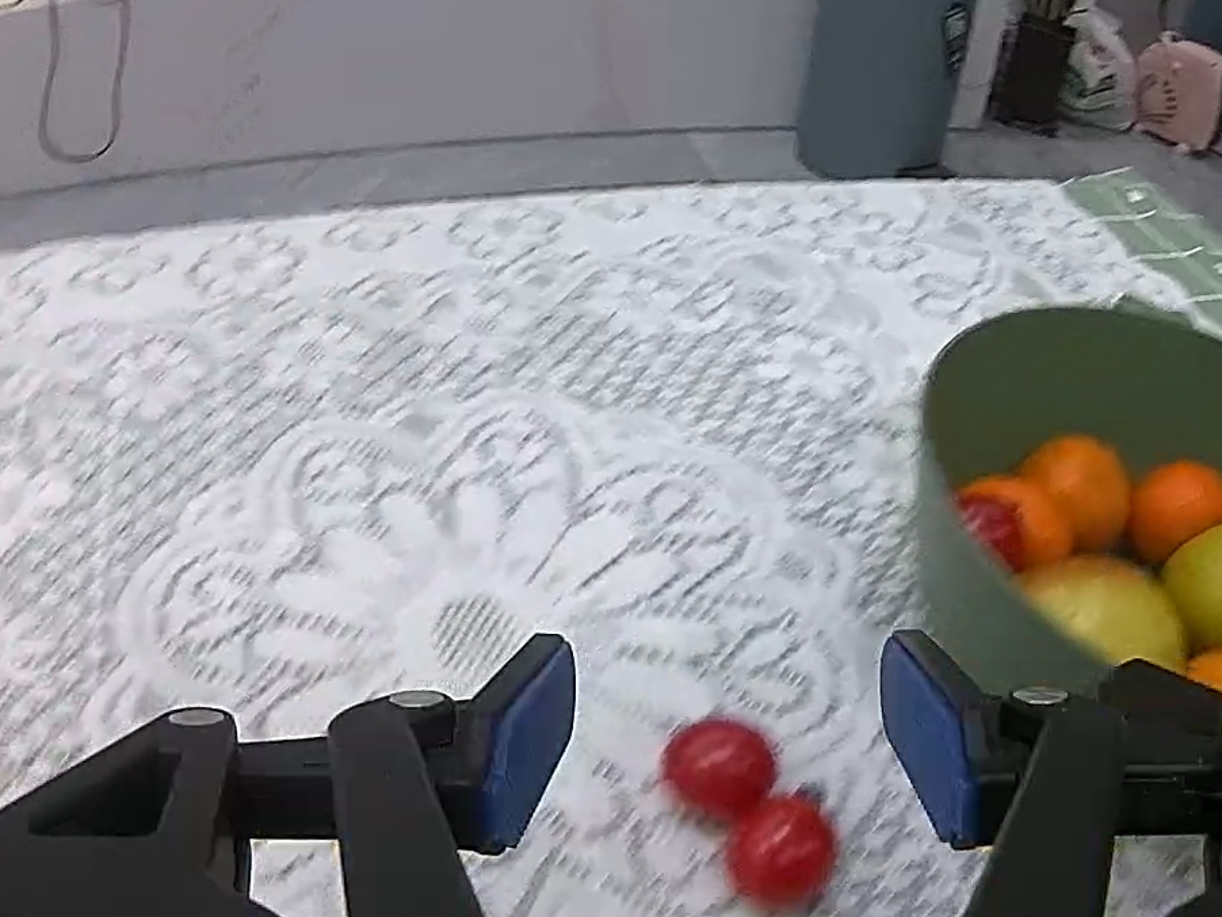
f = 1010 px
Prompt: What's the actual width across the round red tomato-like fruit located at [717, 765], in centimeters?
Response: I'd say 3cm.

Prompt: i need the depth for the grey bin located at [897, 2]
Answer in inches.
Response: Close to 56in.

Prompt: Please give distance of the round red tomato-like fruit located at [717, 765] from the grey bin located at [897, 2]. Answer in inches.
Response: About 54in.

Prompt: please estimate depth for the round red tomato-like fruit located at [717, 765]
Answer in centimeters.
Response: Maybe 26cm.

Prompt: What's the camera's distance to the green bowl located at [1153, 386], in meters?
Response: I'd say 0.37m.

